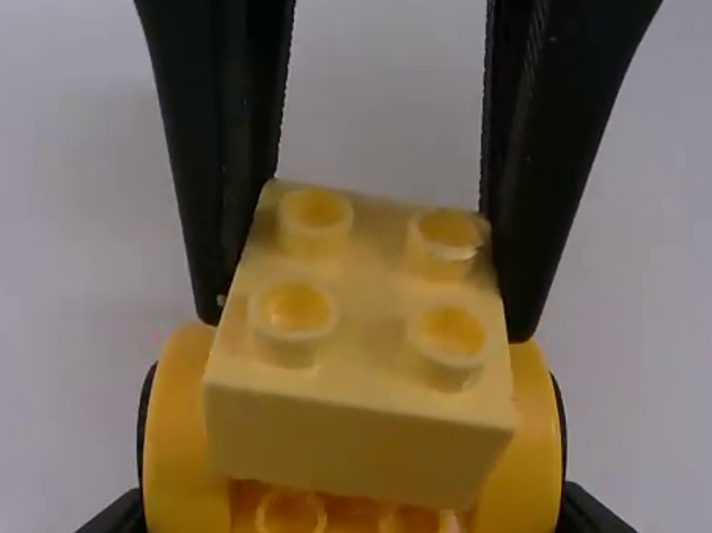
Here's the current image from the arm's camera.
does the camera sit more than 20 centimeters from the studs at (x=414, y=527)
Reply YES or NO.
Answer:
NO
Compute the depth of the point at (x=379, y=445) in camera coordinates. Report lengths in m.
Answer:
0.064 meters
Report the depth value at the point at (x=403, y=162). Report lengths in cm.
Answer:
16.1 centimeters
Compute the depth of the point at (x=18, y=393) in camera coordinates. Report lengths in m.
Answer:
0.112 meters
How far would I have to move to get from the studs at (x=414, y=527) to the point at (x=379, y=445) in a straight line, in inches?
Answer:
0.8 inches
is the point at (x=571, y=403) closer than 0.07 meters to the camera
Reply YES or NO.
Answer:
NO
